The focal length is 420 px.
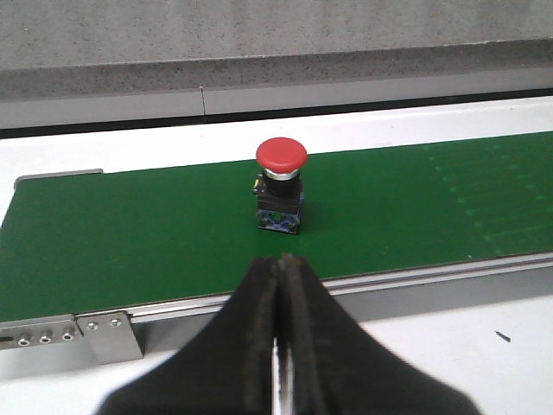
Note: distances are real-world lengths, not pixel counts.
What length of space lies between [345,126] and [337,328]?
0.517 m

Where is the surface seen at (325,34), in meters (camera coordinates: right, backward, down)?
(0.064, -0.567, -0.205)

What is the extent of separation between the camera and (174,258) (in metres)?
0.332

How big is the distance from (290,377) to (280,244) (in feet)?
0.811

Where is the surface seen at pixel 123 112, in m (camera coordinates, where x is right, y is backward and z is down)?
(-0.202, -0.558, -0.099)

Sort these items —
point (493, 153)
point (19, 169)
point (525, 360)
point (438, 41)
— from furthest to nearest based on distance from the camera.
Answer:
point (438, 41) → point (19, 169) → point (493, 153) → point (525, 360)

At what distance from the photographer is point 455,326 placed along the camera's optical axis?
1.203 ft

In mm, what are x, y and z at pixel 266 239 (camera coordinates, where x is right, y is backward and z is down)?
(-9, -347, 42)

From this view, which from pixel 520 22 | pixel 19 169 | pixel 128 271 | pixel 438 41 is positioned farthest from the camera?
pixel 520 22

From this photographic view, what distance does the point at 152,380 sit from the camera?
0.063m

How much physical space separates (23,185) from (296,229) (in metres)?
0.252

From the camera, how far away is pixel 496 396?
12.77 inches

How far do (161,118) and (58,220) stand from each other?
0.248 meters

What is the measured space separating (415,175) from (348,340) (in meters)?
0.352

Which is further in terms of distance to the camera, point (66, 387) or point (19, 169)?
point (19, 169)

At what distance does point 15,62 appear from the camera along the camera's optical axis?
495 millimetres

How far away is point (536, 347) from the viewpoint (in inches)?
13.88

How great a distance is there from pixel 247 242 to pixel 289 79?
0.279 metres

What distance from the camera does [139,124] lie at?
57.3 centimetres

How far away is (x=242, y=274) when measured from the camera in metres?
0.322

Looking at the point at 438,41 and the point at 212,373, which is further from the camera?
the point at 438,41

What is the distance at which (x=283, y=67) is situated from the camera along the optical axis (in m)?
0.535
